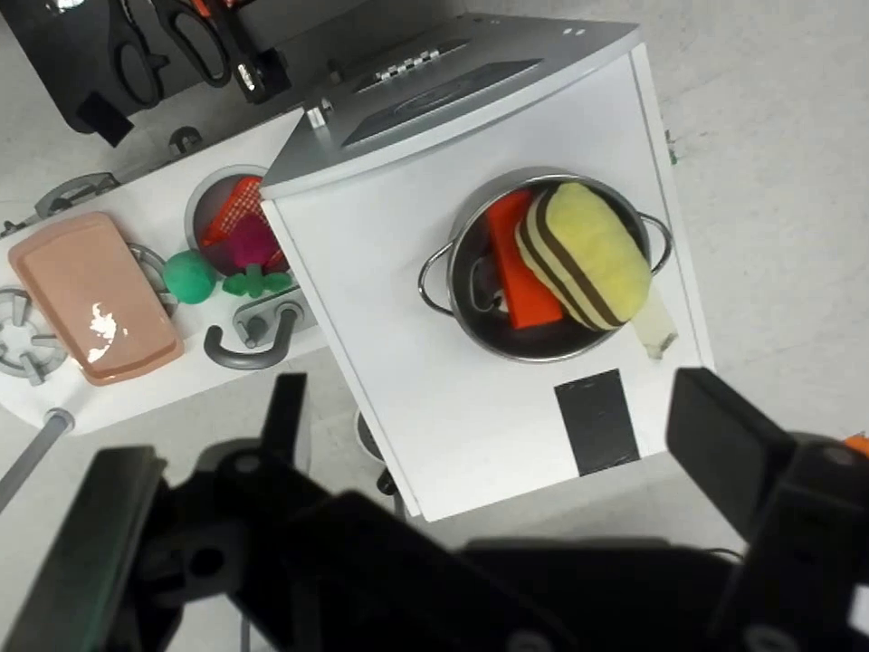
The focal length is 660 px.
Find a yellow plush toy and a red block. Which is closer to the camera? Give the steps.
Yellow plush toy: at (596, 254), depth ≈ 37.5 cm
Red block: at (519, 284), depth ≈ 42.4 cm
Depths: 37.5 < 42.4
Answer: yellow plush toy
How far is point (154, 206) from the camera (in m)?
0.854
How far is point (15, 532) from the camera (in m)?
1.739
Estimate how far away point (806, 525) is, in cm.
9.1
